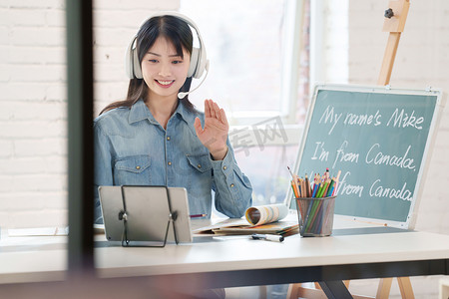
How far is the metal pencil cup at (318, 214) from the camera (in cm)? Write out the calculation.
Edge pixels: (315, 198), (315, 237)
Real span ≈ 10.3 cm
Apparent span = 237 − 198 = 39 px
Focal length ≈ 1200 px
Depth = focal length × real span ÷ apparent span = 1200 × 10.3 ÷ 39 = 316.9 cm
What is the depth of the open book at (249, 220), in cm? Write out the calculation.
Edge pixels: (193, 229), (297, 225)
Real span ≈ 28.3 cm
Apparent span = √((297 − 193)² + (229 − 225)²) = 104 px
Depth = focal length × real span ÷ apparent span = 1200 × 28.3 ÷ 104 = 326.5 cm
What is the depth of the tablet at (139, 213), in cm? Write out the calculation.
Edge pixels: (102, 216), (190, 216)
Real span ≈ 22.2 cm
Apparent span = 190 − 102 = 88 px
Depth = focal length × real span ÷ apparent span = 1200 × 22.2 ÷ 88 = 302.7 cm
